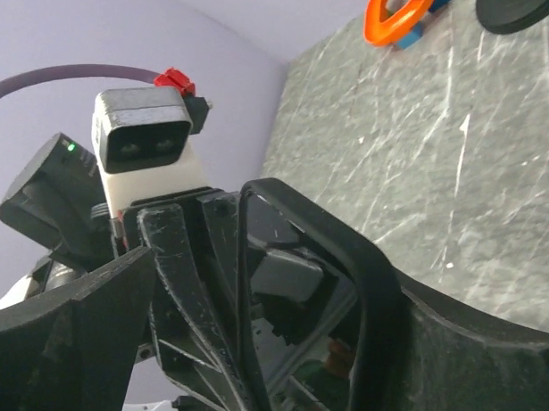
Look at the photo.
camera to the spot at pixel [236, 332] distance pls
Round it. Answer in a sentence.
The z-distance from the camera to the spot at pixel [236, 332] is 0.19 m.
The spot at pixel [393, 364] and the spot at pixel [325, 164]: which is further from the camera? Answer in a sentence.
Depth comparison of the spot at pixel [393, 364] and the spot at pixel [325, 164]: the farther is the spot at pixel [325, 164].
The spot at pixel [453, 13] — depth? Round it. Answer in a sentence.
The camera depth at the spot at pixel [453, 13] is 0.51 m.
